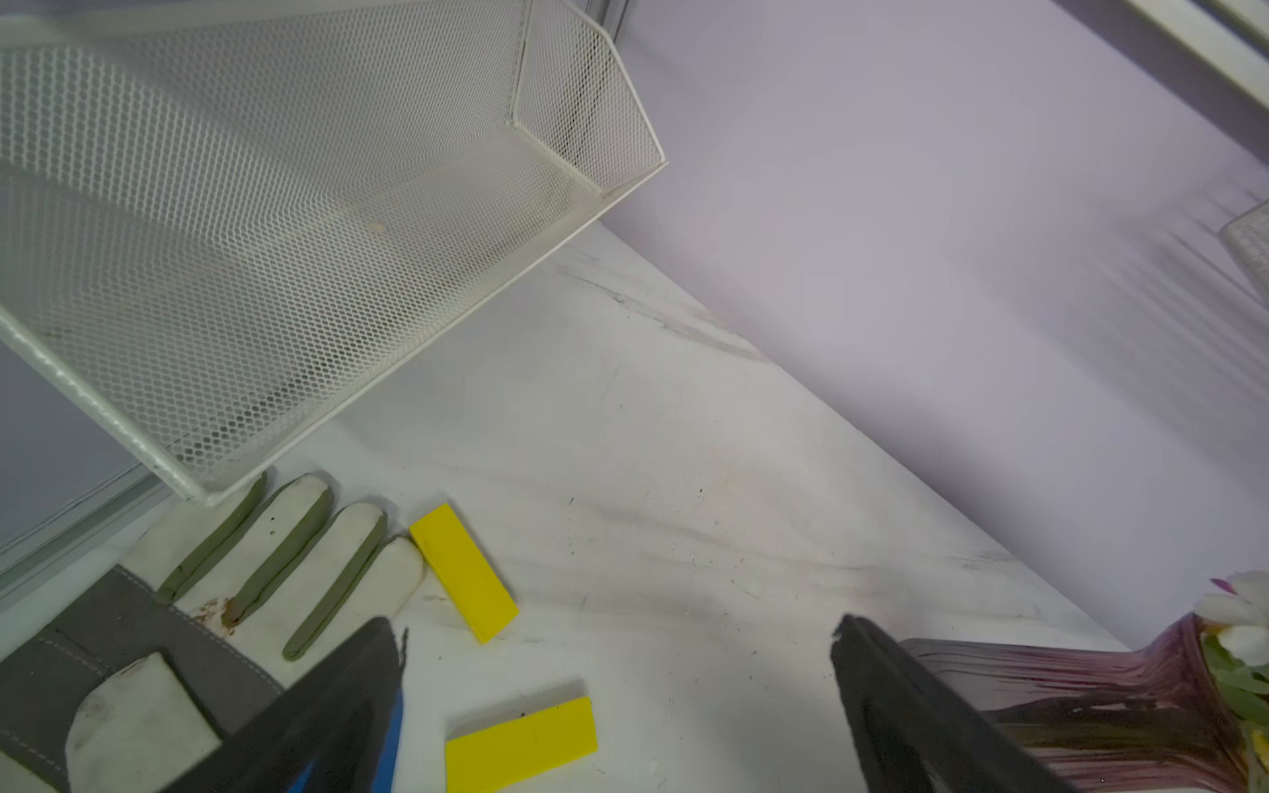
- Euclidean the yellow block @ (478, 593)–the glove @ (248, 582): 13.3cm
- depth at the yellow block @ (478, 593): 30.8cm
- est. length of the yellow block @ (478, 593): 9.1cm
